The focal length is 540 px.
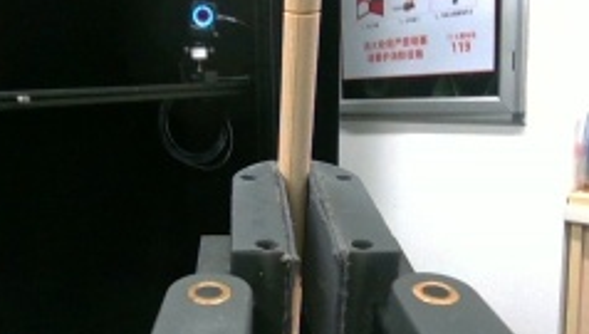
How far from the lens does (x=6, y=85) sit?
3.767ft

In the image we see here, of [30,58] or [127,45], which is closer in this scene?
[30,58]

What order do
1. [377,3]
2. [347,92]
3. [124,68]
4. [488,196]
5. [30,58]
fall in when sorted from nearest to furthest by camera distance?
[30,58] → [124,68] → [488,196] → [377,3] → [347,92]

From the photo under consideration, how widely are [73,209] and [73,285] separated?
7.88 inches

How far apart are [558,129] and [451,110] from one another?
0.886ft

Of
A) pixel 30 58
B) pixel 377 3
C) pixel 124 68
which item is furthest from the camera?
pixel 377 3

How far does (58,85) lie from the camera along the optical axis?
4.041ft

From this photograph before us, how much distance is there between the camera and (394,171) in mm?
1704

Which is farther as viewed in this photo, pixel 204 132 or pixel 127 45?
pixel 204 132

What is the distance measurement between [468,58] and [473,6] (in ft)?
0.431

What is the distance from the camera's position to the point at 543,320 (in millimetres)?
1451

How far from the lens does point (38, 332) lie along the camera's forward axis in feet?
4.178

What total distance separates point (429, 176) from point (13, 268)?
3.778 ft

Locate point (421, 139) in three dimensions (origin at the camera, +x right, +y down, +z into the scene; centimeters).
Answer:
(36.9, -7.9, 161.7)

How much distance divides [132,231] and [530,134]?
1.061 metres

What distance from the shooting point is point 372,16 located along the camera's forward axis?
1.642 m

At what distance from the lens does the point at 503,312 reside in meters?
1.523

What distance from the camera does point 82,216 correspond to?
1324mm

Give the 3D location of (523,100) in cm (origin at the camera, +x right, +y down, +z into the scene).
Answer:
(56.5, -16.6, 139.3)

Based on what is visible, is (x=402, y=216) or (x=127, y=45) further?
(x=402, y=216)

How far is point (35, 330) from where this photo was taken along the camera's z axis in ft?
4.165

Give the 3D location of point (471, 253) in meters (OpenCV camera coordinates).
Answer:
(0.494, 0.245, 1.562)

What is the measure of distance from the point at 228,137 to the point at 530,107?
2.655ft
